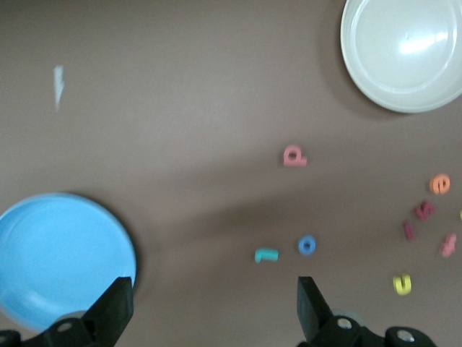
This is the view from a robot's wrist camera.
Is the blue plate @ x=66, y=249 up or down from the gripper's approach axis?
down
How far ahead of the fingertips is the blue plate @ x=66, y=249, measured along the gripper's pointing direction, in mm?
224
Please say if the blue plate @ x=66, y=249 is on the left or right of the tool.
left
